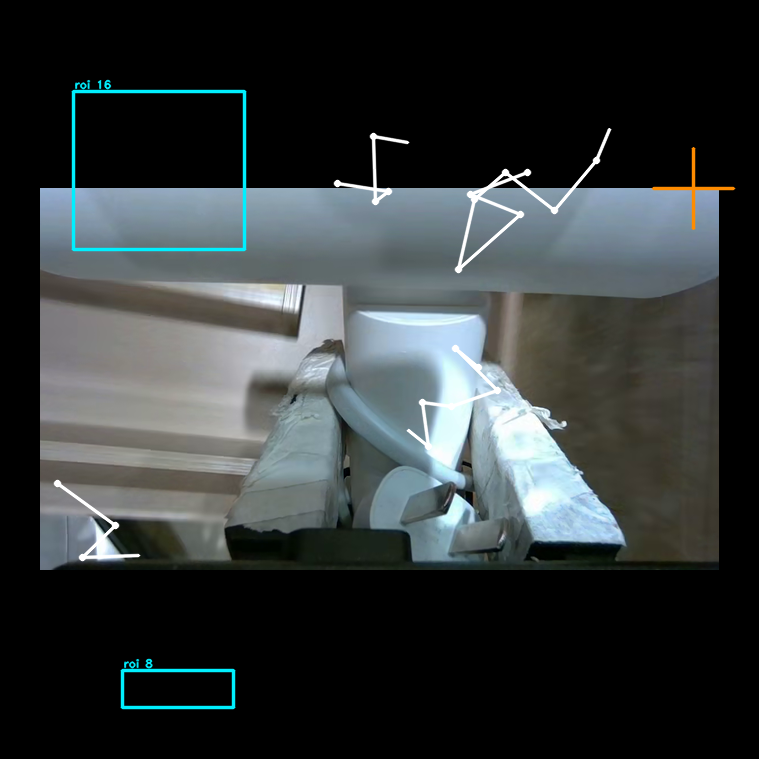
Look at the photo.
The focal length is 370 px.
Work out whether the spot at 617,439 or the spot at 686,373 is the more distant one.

My answer is the spot at 617,439.

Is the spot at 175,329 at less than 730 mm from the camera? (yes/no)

yes

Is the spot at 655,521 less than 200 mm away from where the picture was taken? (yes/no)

no

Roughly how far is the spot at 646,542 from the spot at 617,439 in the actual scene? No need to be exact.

Best guess: 98 mm.

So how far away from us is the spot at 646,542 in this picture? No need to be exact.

348 mm from the camera.

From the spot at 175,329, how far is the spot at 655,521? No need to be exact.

About 568 mm, straight-line.

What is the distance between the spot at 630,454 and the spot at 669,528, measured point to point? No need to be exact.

~71 mm

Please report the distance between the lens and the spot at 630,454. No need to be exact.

Looks like 372 mm.

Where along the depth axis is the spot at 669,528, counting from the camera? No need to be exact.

Maybe 330 mm.

